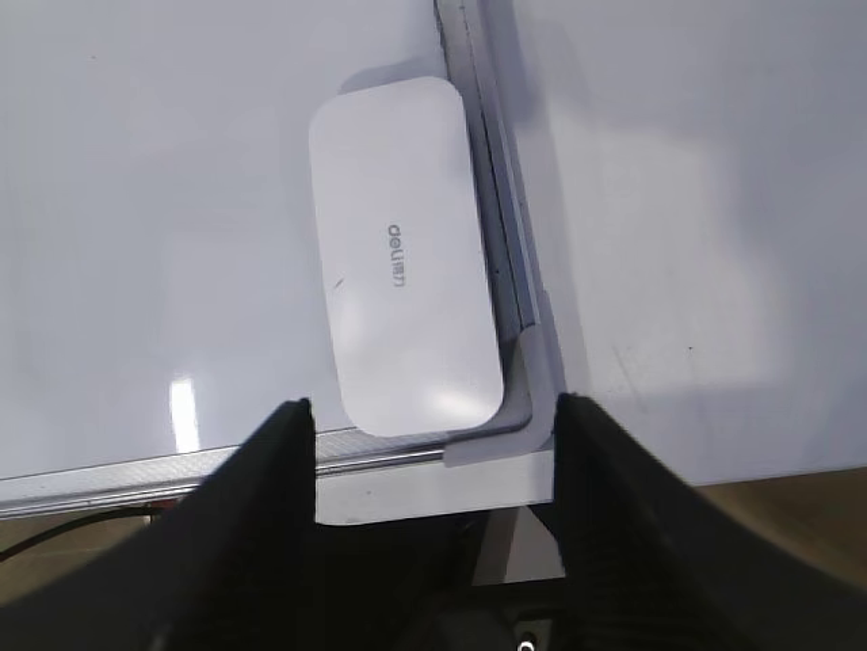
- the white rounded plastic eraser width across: 2.4 inches
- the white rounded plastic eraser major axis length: 5.1 inches
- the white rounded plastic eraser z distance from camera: 9.4 inches
